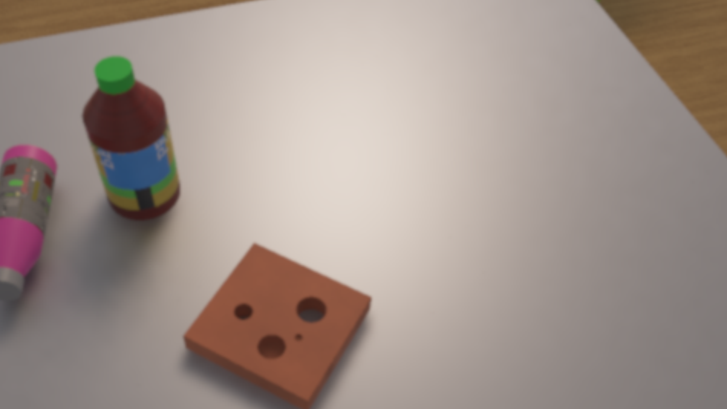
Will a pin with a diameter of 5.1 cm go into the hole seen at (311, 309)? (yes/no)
no

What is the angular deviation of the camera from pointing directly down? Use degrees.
40°

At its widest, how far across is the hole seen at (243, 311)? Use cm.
1.6 cm

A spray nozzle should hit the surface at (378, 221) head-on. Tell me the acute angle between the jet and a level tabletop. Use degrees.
90°

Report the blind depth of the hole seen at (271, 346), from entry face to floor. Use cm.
1.2 cm

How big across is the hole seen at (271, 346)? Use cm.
2.3 cm

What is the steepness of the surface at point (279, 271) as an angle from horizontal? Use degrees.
0°

